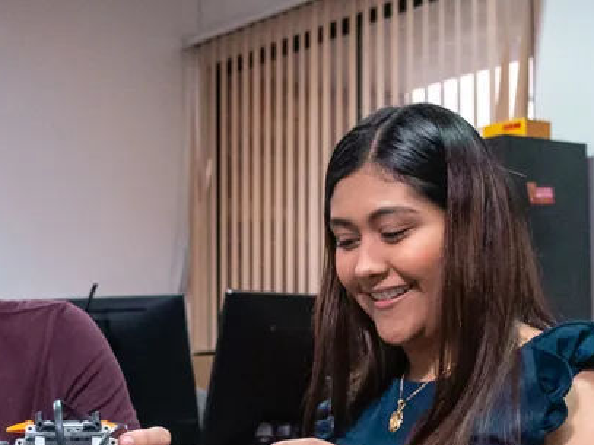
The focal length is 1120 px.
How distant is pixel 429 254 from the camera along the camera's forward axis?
1579 mm

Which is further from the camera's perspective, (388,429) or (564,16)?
(564,16)

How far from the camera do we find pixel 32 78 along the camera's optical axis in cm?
558

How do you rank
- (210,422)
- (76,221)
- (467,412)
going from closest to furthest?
(467,412)
(210,422)
(76,221)

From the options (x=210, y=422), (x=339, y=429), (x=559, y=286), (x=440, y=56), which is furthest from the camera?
(x=440, y=56)

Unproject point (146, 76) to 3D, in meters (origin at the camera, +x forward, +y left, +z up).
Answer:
(5.94, 0.80, 0.77)

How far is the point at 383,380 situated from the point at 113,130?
4.25 metres

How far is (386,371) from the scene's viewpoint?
1.76m

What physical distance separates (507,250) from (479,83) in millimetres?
2881

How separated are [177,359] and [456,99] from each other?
7.23ft

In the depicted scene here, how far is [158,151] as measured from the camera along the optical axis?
5.94m

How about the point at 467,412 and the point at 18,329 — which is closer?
the point at 467,412

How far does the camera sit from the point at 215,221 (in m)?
5.80

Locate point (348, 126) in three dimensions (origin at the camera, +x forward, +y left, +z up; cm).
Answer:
(501, -23, 43)

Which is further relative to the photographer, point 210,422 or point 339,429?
point 210,422

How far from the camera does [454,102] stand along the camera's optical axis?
448 cm

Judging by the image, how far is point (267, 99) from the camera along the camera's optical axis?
5502 mm

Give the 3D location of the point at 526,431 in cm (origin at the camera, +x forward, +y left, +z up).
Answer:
(142, -29, -27)

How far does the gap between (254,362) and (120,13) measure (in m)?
3.67

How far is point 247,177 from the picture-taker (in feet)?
18.5

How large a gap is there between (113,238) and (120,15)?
118 centimetres

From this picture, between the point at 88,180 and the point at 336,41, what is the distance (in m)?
1.48

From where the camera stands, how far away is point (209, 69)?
19.5 feet
